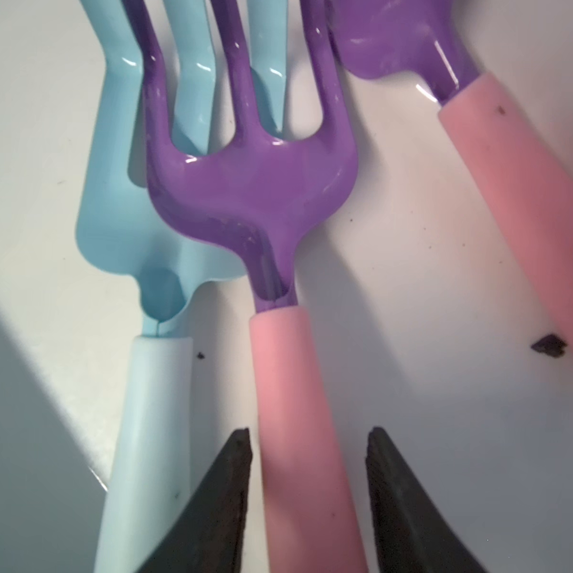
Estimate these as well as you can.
What's the camera depth reading for the pink handle at pixel (309, 512)? No need to be exact. Write numbers in words.
Eight centimetres

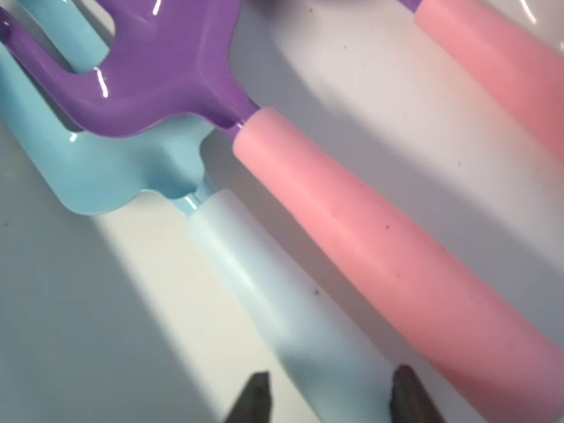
What's the camera depth reading for the pink handle at pixel (498, 360)? No need to be exact. Write numbers in words.
Ten centimetres

